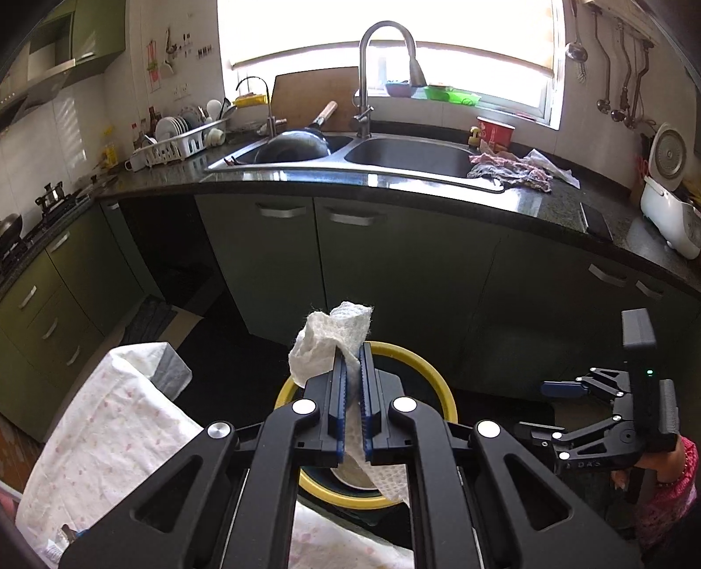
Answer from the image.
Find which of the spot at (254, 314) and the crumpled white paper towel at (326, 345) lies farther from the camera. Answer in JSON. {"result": "spot at (254, 314)"}
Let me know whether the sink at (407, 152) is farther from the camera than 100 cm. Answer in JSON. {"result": false}
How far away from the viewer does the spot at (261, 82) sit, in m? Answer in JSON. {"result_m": 0.885}
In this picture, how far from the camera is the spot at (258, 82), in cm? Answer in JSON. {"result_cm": 88.6}
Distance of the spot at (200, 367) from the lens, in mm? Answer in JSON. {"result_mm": 1052}
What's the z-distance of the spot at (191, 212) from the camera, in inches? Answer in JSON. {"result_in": 27.2}
